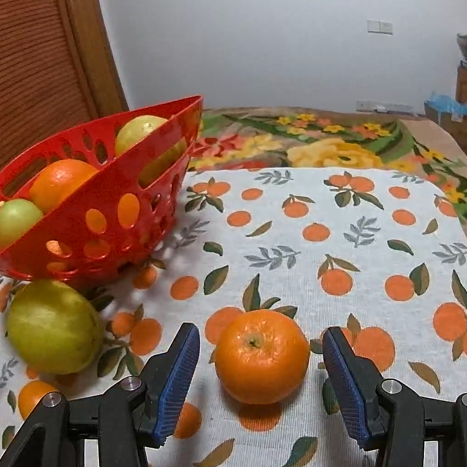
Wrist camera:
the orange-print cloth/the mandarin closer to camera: The mandarin
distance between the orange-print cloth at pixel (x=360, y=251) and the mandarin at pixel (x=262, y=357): 11.5 centimeters
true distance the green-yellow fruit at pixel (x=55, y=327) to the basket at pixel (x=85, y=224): 6.0 centimeters
